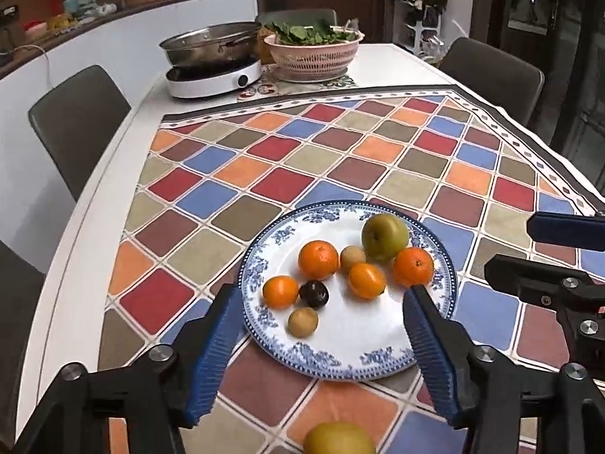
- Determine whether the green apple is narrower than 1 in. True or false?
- False
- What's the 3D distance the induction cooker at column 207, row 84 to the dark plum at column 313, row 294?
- About 22.9 in
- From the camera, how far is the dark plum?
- About 11.2 in
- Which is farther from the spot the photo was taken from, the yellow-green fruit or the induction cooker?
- The induction cooker
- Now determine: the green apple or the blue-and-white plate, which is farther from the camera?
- The green apple
